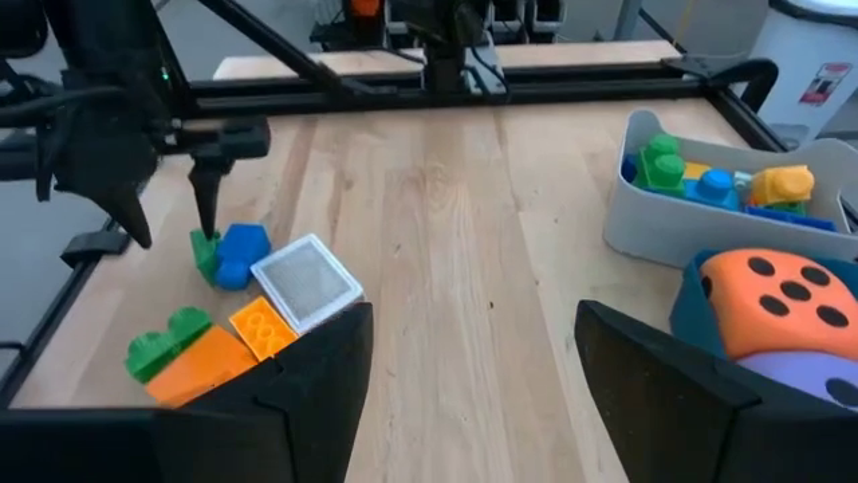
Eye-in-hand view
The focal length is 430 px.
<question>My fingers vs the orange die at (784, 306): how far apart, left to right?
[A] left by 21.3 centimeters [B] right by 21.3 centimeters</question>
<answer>B</answer>
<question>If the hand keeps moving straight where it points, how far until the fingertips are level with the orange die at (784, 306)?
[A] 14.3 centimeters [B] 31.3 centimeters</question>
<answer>A</answer>
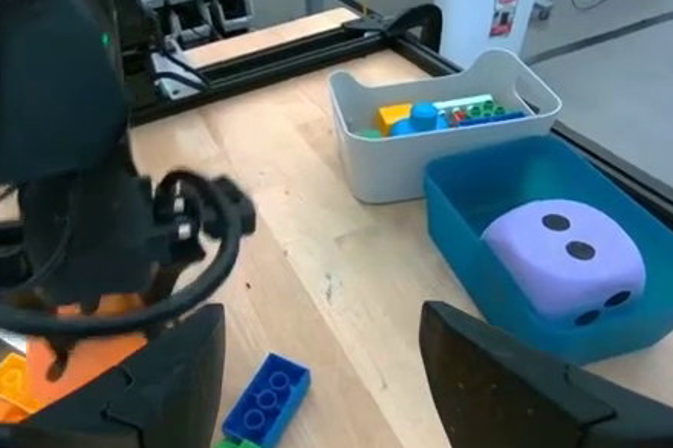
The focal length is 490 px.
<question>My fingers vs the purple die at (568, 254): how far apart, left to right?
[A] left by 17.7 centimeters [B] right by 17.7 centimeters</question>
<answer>B</answer>
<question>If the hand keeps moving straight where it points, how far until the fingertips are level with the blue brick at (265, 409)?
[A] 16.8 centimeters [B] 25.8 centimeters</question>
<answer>A</answer>
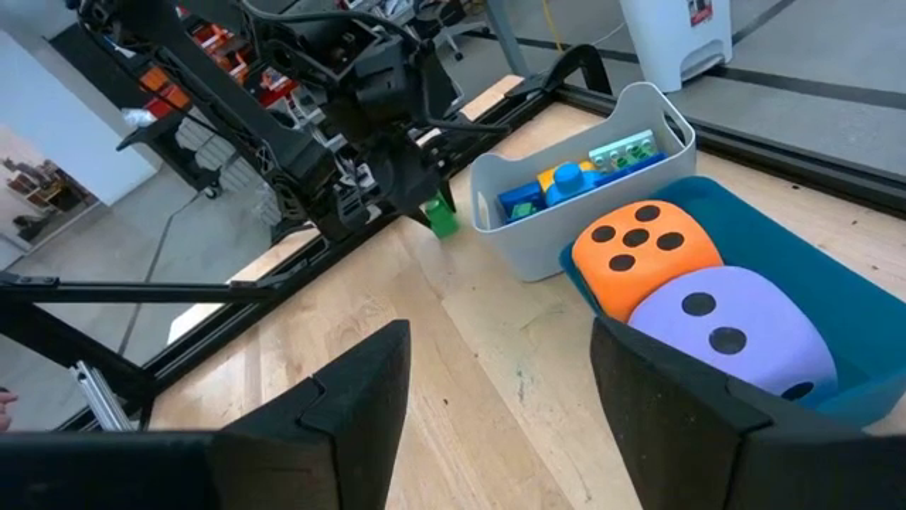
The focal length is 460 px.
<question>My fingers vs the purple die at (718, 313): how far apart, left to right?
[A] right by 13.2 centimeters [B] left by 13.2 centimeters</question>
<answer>A</answer>
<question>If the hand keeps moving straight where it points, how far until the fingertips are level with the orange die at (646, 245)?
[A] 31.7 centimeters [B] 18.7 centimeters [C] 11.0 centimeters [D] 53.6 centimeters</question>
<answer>B</answer>
